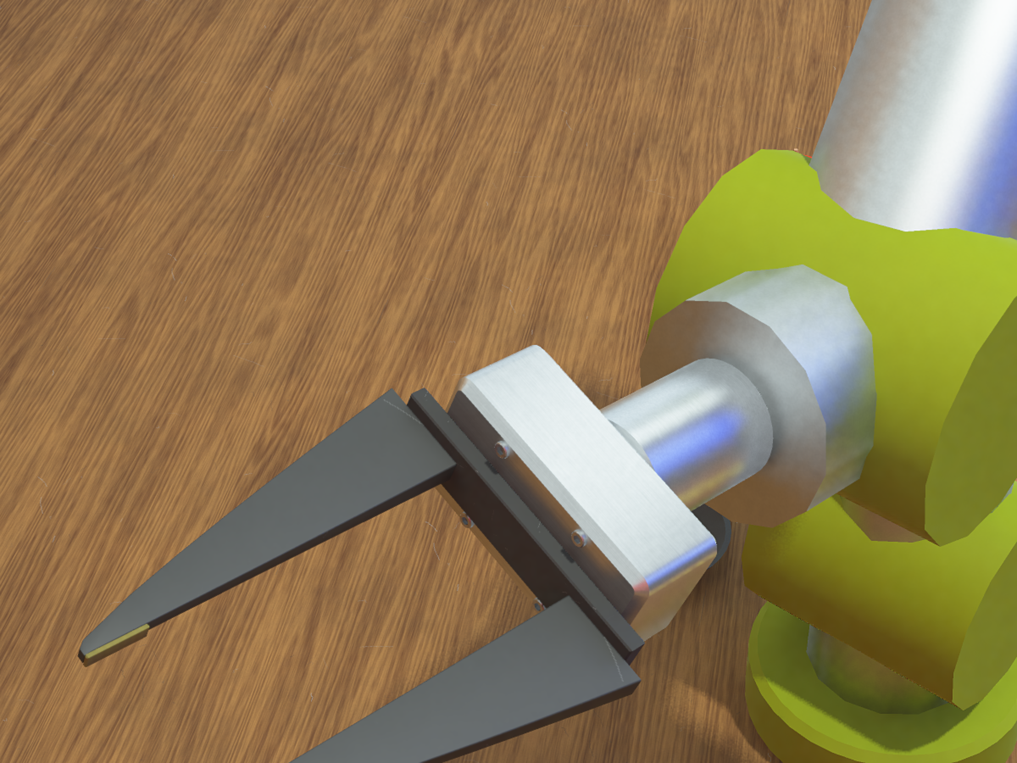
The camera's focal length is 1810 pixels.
(1) Please report how much more distance separates the camera from the point at (635, 138) than from the point at (792, 416). (Unit: inches)
Solution: Approx. 29.3 in
(2) i need the depth for the point at (502, 391)
(Unit: inches)
Solution: Approx. 20.2 in
(3) How much more remote from the camera is the point at (726, 30) than the point at (725, 185)? (Unit: inches)
Solution: Approx. 32.1 in
(4) In this image, is the point at (81, 341) over 110 in away from the camera? (Y/N)
Solution: N
(5) What's the camera's distance to the point at (1014, 247)? (Unit: inches)
Solution: Approx. 22.6 in
